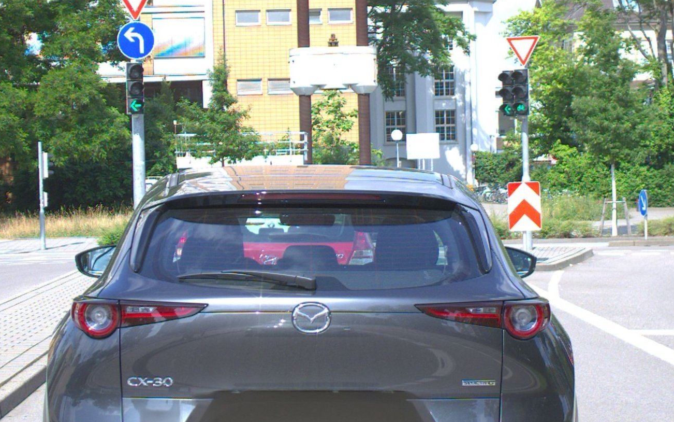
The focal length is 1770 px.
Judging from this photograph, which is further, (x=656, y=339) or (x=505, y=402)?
(x=656, y=339)

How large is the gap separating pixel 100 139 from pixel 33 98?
11.4ft

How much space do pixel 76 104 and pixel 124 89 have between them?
1091 centimetres

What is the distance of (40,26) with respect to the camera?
7740cm

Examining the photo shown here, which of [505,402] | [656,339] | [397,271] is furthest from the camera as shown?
[656,339]

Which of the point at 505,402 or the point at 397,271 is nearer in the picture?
the point at 505,402

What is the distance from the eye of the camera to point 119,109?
6857cm

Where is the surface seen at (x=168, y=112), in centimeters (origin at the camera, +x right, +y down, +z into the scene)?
(-712, -412, 7474)

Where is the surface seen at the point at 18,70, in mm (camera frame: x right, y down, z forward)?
(-11993, -5263, 66506)

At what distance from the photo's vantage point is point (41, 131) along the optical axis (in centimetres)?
6611

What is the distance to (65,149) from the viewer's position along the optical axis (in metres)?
67.1

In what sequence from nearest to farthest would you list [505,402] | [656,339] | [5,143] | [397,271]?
[505,402]
[397,271]
[656,339]
[5,143]

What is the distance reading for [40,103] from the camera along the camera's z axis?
215 ft

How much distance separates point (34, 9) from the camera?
216 ft

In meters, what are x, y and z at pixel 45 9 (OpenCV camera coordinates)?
(-10.87, -7.46, 65.90)

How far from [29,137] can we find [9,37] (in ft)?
12.4

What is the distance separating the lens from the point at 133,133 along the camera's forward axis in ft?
223

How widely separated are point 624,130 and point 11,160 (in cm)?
2838

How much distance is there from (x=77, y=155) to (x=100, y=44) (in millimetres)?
4341

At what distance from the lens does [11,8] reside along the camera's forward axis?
65211 millimetres

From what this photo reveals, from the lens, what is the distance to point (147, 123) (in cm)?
7423

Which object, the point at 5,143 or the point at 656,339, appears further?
the point at 5,143

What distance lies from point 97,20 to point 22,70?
3.52 meters
